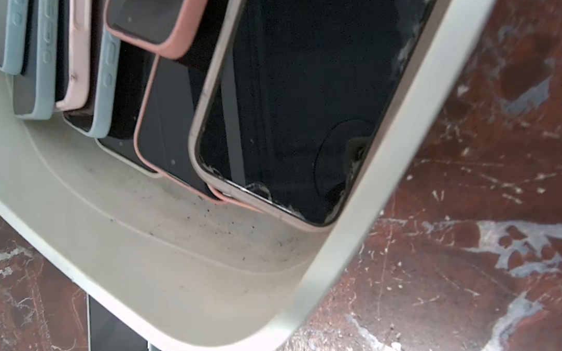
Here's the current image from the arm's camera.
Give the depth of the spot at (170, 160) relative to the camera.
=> 21.1 cm
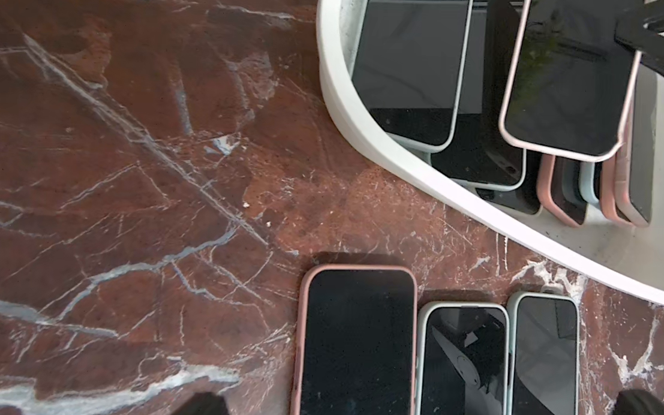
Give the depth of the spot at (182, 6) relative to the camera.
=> 23.3 cm
